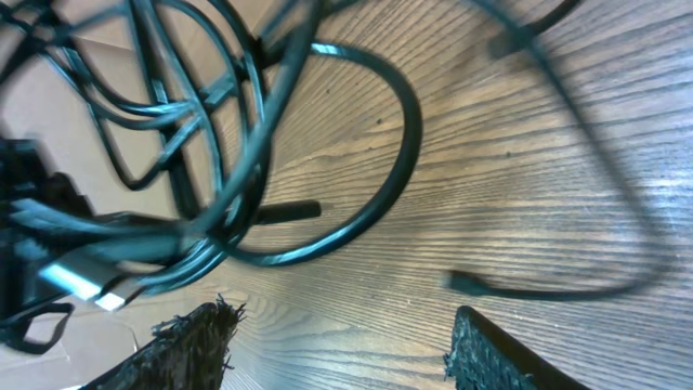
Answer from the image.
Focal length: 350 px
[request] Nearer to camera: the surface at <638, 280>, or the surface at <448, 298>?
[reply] The surface at <638, 280>
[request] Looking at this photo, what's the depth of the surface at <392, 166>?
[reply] Approx. 10.4 inches
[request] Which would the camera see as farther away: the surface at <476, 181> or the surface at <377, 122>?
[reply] The surface at <377, 122>
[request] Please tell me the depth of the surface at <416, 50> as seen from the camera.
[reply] Approx. 9.6 inches
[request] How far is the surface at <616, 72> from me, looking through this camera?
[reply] Approx. 5.9 inches
